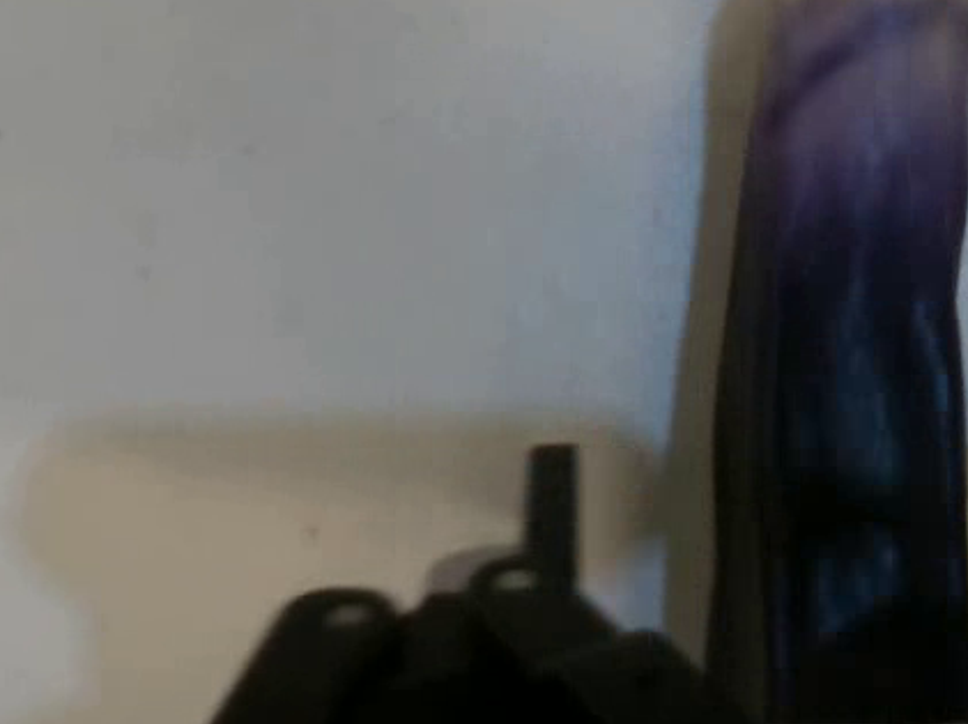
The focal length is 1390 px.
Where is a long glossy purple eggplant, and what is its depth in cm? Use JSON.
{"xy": [847, 345], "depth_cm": 17.8}
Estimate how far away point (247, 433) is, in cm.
21.4
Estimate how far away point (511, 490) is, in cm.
21.4
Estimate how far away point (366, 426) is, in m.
0.21
